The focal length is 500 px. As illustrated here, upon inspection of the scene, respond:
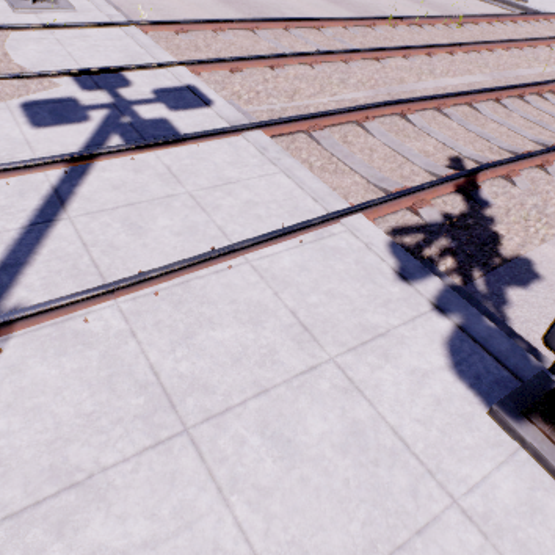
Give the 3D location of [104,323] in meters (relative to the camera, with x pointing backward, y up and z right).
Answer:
(-3.91, -0.34, -1.34)

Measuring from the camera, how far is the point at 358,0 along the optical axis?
15095 millimetres

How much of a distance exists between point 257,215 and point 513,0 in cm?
1829

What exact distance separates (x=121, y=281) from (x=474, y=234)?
414 centimetres

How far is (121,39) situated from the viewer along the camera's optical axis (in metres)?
8.52

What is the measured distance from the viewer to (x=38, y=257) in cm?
431

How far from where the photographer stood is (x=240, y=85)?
8194 millimetres

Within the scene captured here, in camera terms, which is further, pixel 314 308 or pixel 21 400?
pixel 314 308

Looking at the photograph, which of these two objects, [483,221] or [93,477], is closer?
[93,477]

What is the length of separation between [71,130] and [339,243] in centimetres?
356

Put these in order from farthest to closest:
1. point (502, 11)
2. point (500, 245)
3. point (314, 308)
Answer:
1. point (502, 11)
2. point (500, 245)
3. point (314, 308)

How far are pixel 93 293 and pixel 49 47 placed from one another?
5.87m

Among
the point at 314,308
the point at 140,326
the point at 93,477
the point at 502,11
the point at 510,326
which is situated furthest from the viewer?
the point at 502,11

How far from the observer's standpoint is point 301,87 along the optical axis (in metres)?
8.71

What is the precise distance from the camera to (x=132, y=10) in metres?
10.8

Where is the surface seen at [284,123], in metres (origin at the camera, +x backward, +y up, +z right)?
(-6.90, 2.20, 0.10)

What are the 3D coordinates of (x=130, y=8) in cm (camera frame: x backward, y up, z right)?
(-1085, 615, -335)

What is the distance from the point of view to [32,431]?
3.22 m

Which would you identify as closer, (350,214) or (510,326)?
(510,326)

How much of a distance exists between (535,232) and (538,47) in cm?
988

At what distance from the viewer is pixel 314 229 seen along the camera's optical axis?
5.22 metres

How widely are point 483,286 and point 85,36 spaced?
7.62m

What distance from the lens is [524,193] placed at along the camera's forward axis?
22.6 ft
